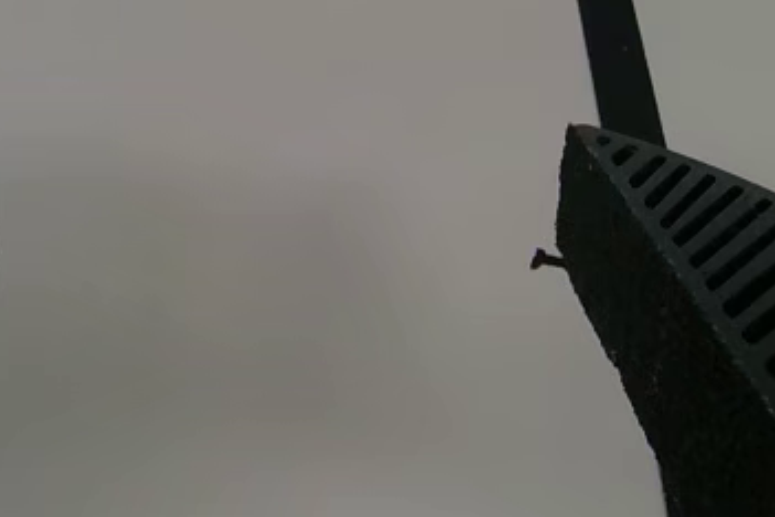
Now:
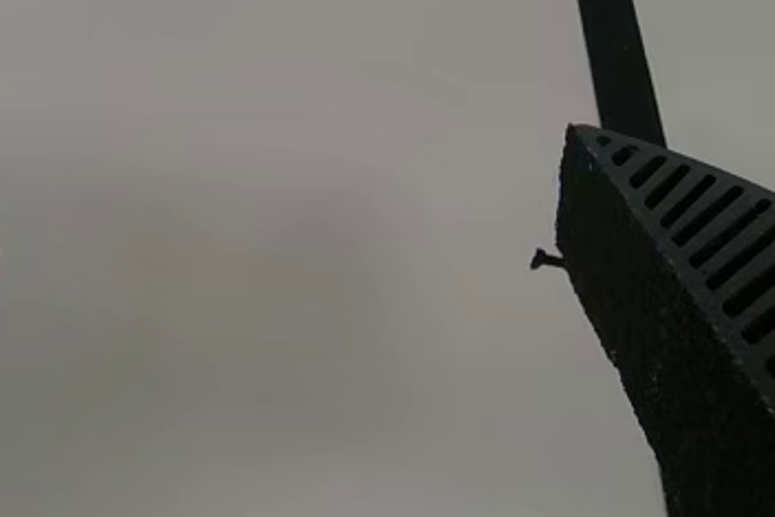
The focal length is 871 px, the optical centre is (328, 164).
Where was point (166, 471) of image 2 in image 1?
[167, 472]
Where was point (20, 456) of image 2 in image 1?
[21, 457]
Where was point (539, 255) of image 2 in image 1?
[539, 255]
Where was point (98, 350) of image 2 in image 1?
[99, 351]
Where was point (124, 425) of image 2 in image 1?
[125, 426]
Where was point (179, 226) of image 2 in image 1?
[180, 227]
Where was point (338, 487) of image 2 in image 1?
[340, 488]
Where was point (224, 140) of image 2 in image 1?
[224, 140]
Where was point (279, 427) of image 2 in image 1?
[280, 428]
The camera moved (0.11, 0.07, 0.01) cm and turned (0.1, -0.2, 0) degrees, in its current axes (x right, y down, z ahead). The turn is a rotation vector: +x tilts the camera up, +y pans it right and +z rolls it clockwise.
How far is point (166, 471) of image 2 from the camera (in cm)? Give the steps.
Match in image 1: (167, 472)
Lens distortion: small
Corrected for the turn = (167, 472) rotated by (-0.1, 0.2, 0) degrees = (170, 474)
Shift in x = 170 - 166 = 4 px, too small to triangulate
Estimated depth ≈ 25.9 cm
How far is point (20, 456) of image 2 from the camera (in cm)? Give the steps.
Match in image 1: (21, 457)
Lens distortion: small
Corrected for the turn = (21, 457) rotated by (-0.1, 0.2, 0) degrees = (24, 458)
Shift in x = 24 - 20 = 4 px, too small to triangulate
Estimated depth ≈ 26.2 cm
